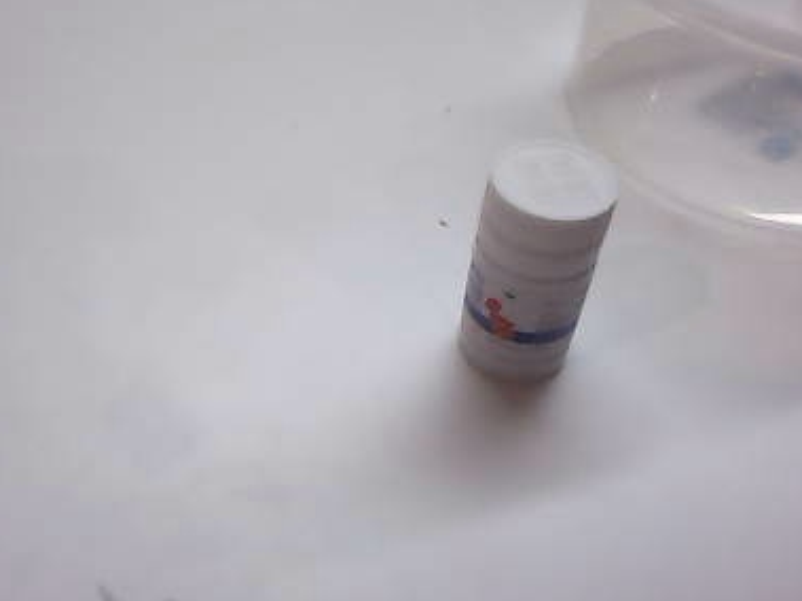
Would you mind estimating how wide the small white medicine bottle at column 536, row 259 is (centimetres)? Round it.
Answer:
3 cm
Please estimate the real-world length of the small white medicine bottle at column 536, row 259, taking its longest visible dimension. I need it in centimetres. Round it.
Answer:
7 cm
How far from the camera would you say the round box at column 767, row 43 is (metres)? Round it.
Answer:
0.28 m
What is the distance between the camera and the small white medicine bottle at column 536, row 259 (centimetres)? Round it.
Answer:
24 cm
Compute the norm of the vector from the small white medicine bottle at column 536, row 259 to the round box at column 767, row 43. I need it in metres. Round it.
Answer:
0.11 m
